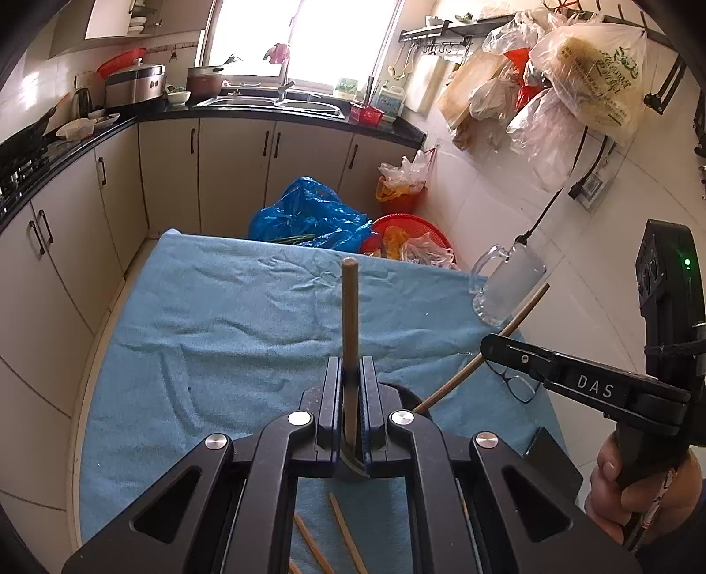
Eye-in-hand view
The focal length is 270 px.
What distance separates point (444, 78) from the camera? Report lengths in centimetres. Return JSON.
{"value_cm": 93.9}
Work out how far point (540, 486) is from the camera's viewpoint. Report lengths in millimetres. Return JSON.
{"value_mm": 42}
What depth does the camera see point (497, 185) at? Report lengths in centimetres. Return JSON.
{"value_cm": 70.8}
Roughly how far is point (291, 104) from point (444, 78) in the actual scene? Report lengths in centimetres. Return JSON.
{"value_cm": 79.1}
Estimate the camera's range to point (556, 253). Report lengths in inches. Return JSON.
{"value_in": 20.3}
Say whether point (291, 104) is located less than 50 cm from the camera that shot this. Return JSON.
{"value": false}
